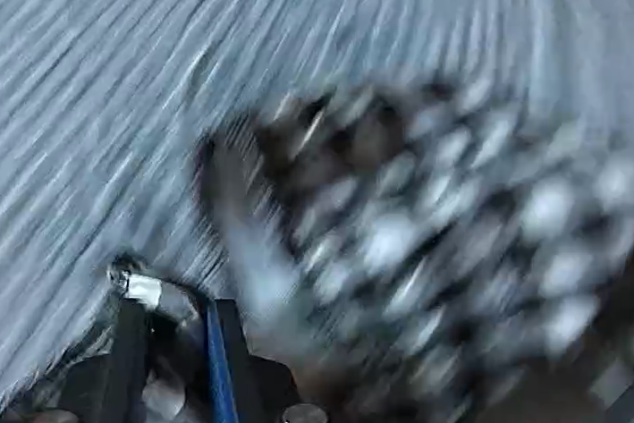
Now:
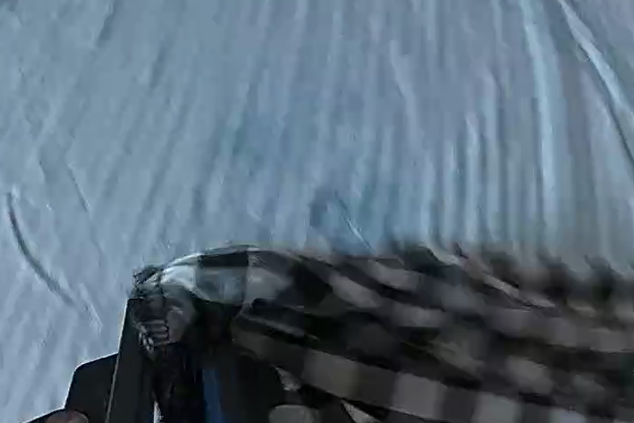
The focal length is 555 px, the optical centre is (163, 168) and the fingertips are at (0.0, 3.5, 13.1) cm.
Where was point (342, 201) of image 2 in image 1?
[361, 36]
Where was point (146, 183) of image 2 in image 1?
out of view
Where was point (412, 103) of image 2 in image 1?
out of view
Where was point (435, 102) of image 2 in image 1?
out of view
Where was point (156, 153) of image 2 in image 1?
out of view
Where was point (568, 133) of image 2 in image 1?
[555, 58]
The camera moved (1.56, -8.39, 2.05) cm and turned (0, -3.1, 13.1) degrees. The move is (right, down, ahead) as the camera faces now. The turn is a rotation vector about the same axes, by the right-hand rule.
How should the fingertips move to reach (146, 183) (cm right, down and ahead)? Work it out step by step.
In image 1: out of view, so can't triangulate
Depth by eye ≈ 20.7 cm
Right of the camera = (x − centre x) × depth ÷ focal length = (146 − 163) × 20.7 ÷ 555 = -0.6 cm
Down from the camera = (y − centre y) × depth ÷ focal length = (183 − 168) × 20.7 ÷ 555 = 0.6 cm
From the fingertips = (right, down, depth) − fingertips = (-0.6, 0.6, 20.7) − (0.0, 3.5, 13.1) = (-0.6, -2.9, 7.6) cm
Between the fingers? no
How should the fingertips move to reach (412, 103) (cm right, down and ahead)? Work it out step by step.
In image 1: out of view, so can't triangulate
Depth by eye ≈ 20.5 cm
Right of the camera ≈ 9.9 cm
Down from the camera ≈ -2.6 cm
From the fingertips = (right, down, depth) − fingertips = (9.9, -2.6, 20.5) − (0.0, 3.5, 13.1) = (9.9, -6.1, 7.4) cm
Between the fingers? no
